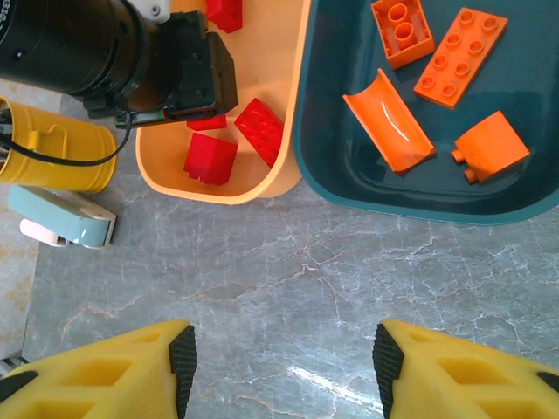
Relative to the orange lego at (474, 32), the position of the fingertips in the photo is lower.
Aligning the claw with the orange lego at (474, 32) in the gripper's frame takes 131 millimeters right and 78 millimeters up.
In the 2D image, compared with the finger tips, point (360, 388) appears lower.
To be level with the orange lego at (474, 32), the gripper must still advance 192 millimeters.
